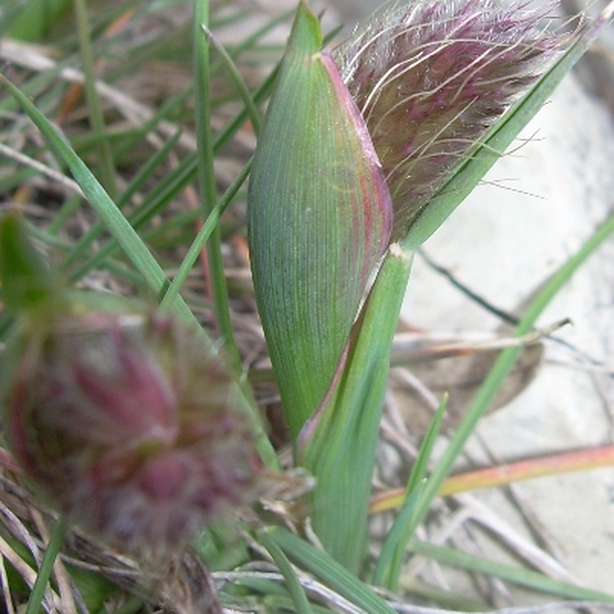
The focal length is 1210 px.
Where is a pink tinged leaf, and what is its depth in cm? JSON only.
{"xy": [313, 220], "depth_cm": 7.8}
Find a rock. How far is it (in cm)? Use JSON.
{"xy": [593, 384], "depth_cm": 12.2}
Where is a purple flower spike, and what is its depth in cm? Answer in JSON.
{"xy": [440, 80], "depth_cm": 8.2}
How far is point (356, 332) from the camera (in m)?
0.09
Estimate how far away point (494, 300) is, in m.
0.12
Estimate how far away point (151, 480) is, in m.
0.06
